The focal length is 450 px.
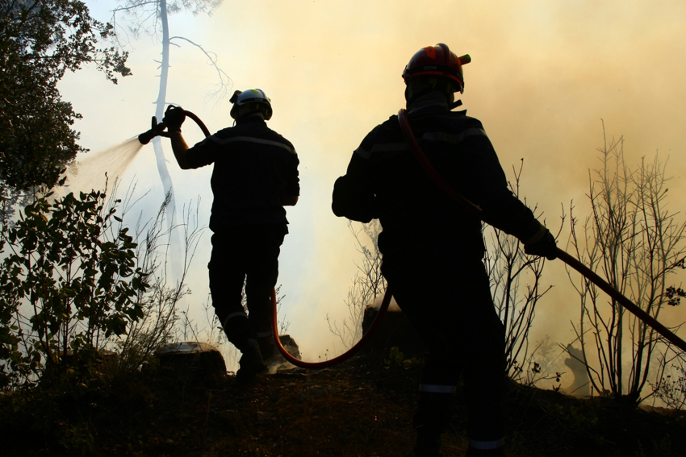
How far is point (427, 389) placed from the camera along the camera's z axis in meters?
2.11

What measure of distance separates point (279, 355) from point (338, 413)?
1276mm

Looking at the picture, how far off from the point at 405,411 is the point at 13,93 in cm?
389

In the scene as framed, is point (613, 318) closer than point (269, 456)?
No

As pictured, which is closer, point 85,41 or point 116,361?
point 116,361

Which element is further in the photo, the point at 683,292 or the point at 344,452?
the point at 683,292

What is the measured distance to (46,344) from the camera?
261cm

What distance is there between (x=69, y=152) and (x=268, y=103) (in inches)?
92.6

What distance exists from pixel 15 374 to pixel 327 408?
187cm

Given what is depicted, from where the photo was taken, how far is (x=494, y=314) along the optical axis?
2047mm

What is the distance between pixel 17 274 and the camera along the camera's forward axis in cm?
251

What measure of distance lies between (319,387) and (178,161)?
217 cm

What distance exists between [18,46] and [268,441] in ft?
12.5

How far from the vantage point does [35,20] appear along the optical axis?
20.5 ft

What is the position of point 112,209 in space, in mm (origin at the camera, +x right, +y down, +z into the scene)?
(-1495, -124, 2951)

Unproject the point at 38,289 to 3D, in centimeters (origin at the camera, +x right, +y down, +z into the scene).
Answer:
(-174, 35, 259)

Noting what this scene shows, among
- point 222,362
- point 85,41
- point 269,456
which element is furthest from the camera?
point 85,41

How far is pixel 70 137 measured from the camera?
513cm

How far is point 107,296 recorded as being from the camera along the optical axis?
2709 millimetres

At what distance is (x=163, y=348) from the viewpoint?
3.53 metres

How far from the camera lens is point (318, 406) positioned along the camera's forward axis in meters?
3.14

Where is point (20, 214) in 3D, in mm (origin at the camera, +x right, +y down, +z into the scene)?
(-1817, -77, 2561)

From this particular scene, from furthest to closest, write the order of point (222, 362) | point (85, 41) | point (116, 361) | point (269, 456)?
1. point (85, 41)
2. point (222, 362)
3. point (116, 361)
4. point (269, 456)
